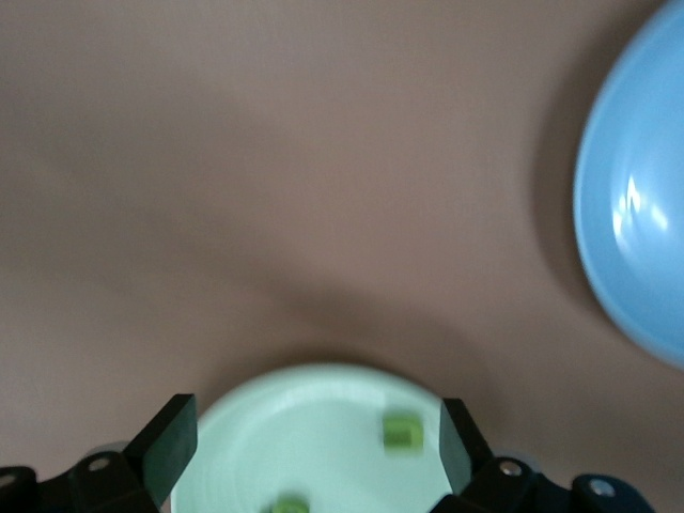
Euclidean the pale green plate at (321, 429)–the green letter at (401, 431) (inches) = 1.9
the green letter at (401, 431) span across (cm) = 2.4
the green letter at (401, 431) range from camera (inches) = 9.6
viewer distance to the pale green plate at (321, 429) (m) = 0.247
